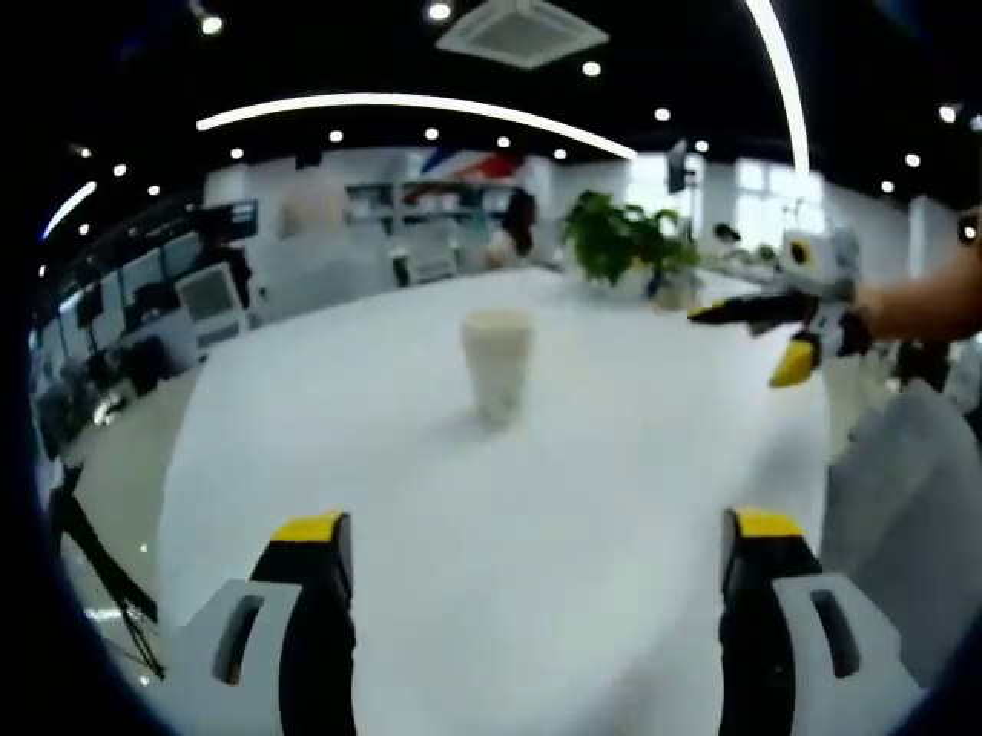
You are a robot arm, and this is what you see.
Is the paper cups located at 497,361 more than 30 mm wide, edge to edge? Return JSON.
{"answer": true}

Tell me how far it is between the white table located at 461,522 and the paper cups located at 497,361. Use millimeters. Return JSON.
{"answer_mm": 149}

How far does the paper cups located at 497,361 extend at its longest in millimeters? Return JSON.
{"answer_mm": 125}

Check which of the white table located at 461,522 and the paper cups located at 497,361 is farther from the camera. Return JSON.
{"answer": "paper cups"}

